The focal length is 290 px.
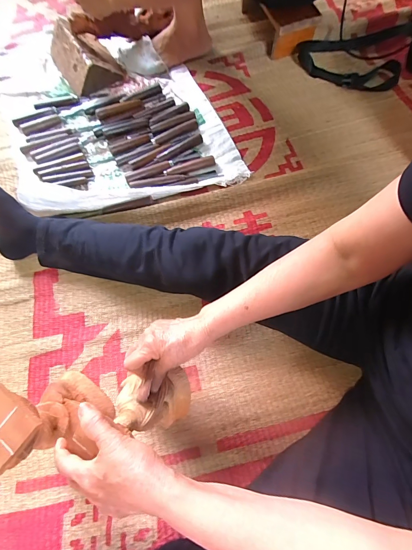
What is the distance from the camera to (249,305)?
1.246 feet

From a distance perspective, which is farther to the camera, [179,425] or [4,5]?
[4,5]

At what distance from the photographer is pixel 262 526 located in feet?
0.81

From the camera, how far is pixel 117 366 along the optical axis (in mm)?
517

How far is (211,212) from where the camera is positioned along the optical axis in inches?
24.04

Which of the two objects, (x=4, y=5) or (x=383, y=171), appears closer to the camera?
(x=383, y=171)

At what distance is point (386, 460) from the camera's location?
0.36 meters

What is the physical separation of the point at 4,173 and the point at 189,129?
42.9 cm

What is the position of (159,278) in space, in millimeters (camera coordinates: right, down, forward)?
(-79, 7, 498)

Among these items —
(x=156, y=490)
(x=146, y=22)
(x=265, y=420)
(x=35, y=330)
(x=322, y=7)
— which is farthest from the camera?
(x=322, y=7)

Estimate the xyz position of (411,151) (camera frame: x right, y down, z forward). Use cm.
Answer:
(44.8, -26.9, 63.9)

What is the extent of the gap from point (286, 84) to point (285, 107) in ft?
0.24

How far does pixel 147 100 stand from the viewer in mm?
704

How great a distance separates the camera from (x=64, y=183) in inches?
25.10

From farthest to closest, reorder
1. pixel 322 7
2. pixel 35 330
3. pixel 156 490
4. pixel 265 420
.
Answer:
1. pixel 322 7
2. pixel 35 330
3. pixel 265 420
4. pixel 156 490

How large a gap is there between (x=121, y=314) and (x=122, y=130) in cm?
42.0

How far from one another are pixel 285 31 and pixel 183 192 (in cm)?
44.3

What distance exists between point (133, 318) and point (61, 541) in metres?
0.34

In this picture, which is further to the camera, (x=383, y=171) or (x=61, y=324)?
(x=383, y=171)

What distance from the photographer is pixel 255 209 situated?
0.61m

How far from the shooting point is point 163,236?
49.8 cm

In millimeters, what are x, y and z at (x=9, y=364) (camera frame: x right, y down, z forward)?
(-356, 161, 529)

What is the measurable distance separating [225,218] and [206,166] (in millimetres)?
132
